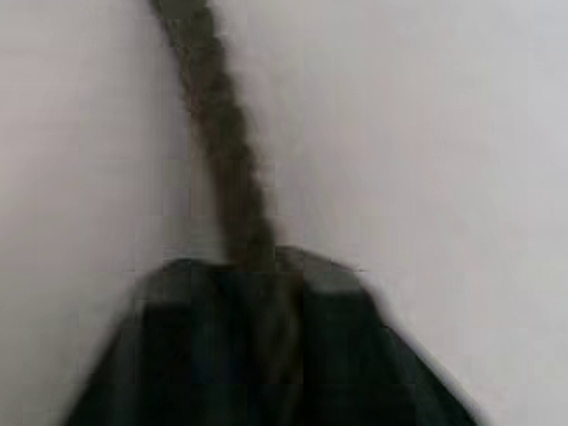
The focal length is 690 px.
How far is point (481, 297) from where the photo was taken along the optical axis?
0.324 feet

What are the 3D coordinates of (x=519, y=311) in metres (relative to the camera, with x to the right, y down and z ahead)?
(0.032, 0.014, 0.100)

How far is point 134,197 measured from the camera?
92 millimetres

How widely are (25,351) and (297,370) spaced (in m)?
0.036

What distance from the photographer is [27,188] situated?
0.094 meters

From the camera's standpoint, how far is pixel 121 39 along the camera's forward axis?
10.2 cm

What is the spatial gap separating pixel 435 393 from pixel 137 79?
60mm

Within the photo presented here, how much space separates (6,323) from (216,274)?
28 mm

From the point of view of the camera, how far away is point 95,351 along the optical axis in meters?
0.082

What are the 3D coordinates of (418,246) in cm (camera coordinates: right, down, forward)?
(1.8, 0.5, 9.9)

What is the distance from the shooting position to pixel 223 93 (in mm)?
100

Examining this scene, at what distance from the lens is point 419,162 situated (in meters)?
0.106

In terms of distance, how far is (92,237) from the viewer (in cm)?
9.0

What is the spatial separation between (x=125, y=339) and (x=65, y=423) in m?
0.011

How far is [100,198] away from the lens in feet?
0.303

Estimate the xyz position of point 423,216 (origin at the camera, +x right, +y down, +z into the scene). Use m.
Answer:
(0.019, 0.001, 0.102)
